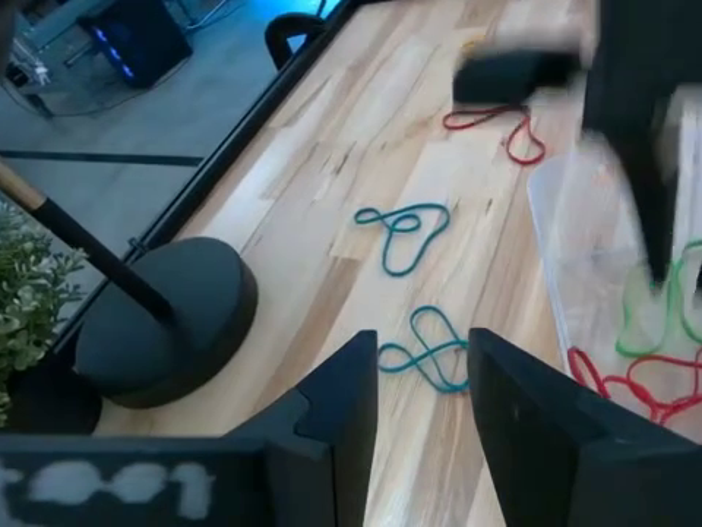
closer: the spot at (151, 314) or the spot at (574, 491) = spot at (574, 491)
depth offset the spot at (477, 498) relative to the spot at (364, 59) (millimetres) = -364
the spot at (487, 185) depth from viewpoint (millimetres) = 387
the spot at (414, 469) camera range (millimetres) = 265
